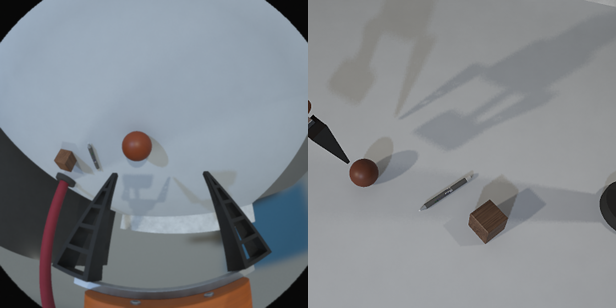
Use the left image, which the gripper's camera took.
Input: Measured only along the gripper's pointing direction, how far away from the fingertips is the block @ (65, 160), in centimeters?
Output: ~8 cm
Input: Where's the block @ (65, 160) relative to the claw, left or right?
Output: left
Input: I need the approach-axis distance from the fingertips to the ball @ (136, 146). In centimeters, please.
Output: ~4 cm
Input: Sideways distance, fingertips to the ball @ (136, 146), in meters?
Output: 0.03 m left
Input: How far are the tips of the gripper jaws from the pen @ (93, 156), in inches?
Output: ~7 in
